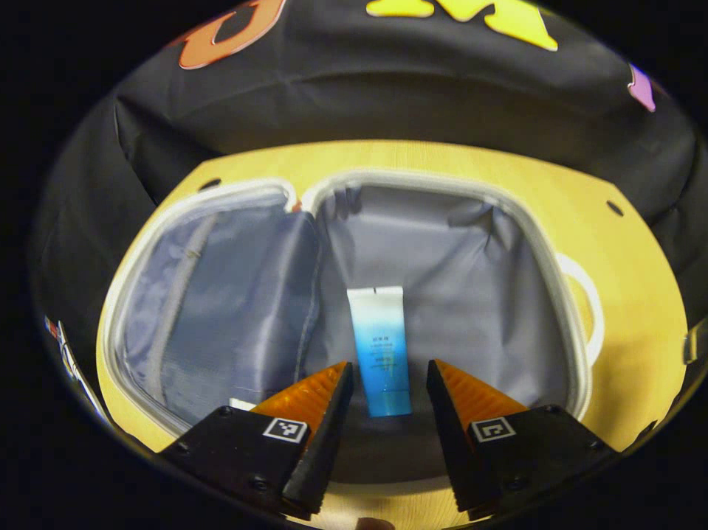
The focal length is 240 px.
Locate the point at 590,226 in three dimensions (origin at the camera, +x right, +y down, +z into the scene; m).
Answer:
(0.370, -0.074, 0.223)

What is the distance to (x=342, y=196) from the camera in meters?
0.211

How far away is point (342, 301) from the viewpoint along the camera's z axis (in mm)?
195

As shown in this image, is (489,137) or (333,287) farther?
(489,137)

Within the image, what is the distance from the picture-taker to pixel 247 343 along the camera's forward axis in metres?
0.121

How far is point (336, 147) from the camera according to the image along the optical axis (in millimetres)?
385

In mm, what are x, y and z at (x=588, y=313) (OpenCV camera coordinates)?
(260, 64, 157)

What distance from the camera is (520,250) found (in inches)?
6.54

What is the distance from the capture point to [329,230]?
0.214 m

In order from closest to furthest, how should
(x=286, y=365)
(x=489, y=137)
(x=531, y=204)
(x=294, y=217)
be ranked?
(x=286, y=365), (x=294, y=217), (x=531, y=204), (x=489, y=137)

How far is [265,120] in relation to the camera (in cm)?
35.9

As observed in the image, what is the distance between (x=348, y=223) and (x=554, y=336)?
0.216m

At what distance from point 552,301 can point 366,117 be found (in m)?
0.417

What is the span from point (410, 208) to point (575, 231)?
0.264 meters

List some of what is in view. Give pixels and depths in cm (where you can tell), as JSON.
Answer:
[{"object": "white handle", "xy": [588, 306], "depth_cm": 16.1}, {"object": "blue-and-white tube", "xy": [382, 351]}, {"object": "mesh zip pocket", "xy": [219, 294]}]

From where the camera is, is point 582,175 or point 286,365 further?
point 582,175

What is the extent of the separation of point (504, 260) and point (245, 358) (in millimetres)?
225

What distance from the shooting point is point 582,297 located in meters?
0.169
